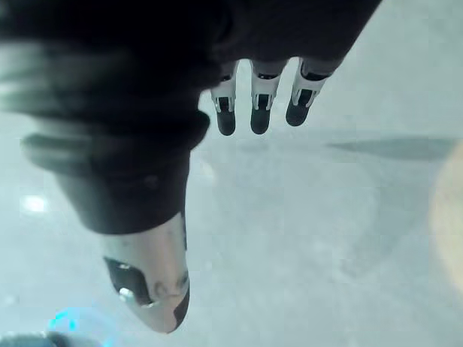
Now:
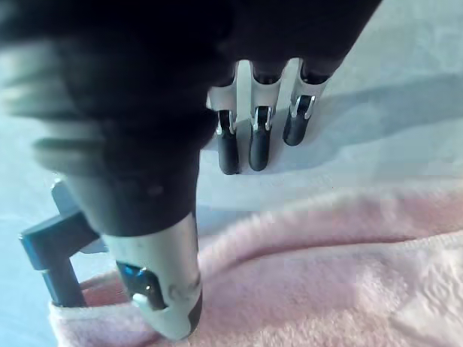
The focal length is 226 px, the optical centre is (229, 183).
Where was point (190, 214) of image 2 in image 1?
on the gripper
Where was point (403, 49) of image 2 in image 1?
[299, 213]
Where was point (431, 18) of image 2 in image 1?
[314, 194]
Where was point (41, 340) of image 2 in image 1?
out of view
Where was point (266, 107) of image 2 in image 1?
moved
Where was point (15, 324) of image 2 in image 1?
out of view
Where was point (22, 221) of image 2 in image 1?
out of view
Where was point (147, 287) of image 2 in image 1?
on the gripper
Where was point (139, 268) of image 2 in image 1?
on the gripper
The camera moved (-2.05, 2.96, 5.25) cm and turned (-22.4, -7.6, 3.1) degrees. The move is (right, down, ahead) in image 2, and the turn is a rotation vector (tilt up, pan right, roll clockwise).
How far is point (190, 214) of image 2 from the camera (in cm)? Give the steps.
Same point in image 1: it moves with the camera, so can't triangulate
Depth ≈ 7.5 cm
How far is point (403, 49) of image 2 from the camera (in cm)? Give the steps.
Same point in image 1: (299, 213)
Lens distortion: small
With the camera's turn undone = (299, 213) rotated by (22.4, 7.6, -3.1) degrees = (336, 117)
Shift in y = 117 − 49 = 68 px
Pixels from centre = 117 − 183 = -66 px
Depth = (focal length × move down − pixels from centre × move ahead) / shift = (226 × 2.96 − (-66) × 5.25) / 68 = (668.96 − (-346.5)) / 68 = 1015.46 / 68 = 14.9 cm
